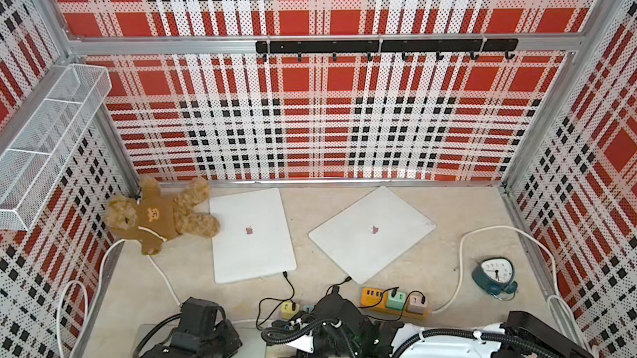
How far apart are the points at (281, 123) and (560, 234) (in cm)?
81.1
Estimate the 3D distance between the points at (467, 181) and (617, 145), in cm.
44.6
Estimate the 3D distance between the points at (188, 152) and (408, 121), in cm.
65.7
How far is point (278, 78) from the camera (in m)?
1.01
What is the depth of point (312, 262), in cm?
105.6
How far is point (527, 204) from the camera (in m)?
1.20
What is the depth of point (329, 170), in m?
1.28
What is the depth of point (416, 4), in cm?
86.0
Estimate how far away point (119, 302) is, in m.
0.99
